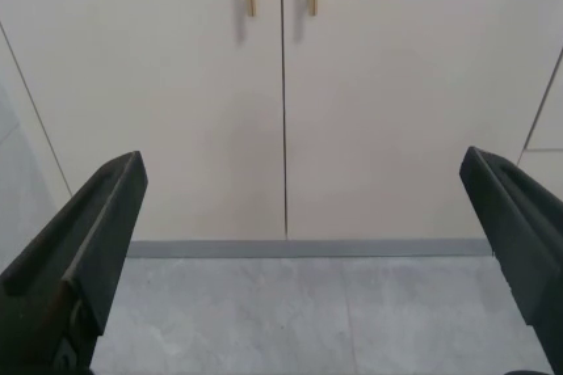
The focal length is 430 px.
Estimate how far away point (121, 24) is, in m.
0.576
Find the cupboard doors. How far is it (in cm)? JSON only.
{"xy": [407, 72], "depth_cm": 60.7}
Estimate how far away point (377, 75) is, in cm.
61.0
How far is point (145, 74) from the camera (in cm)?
62.0
